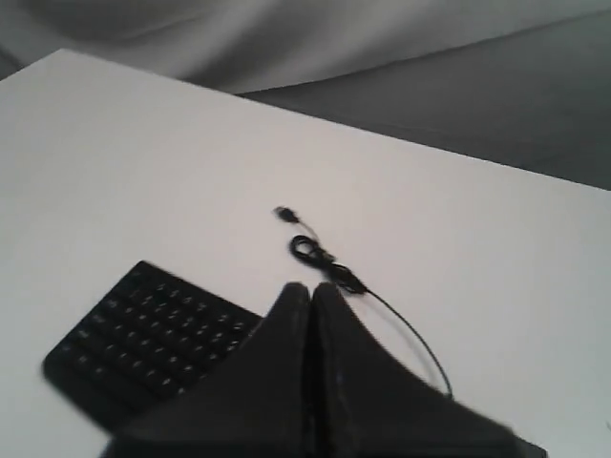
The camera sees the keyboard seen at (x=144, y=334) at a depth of 0.472 m.
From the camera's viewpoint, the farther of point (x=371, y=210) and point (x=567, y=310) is point (x=371, y=210).
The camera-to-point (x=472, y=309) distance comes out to 0.475 m.
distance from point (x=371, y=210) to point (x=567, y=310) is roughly 0.233 m
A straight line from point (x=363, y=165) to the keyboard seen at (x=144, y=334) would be 0.352 m long.
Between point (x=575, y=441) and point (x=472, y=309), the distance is 0.137 m.
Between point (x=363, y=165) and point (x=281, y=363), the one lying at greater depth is point (x=363, y=165).
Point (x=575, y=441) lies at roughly 0.381 m from the camera.
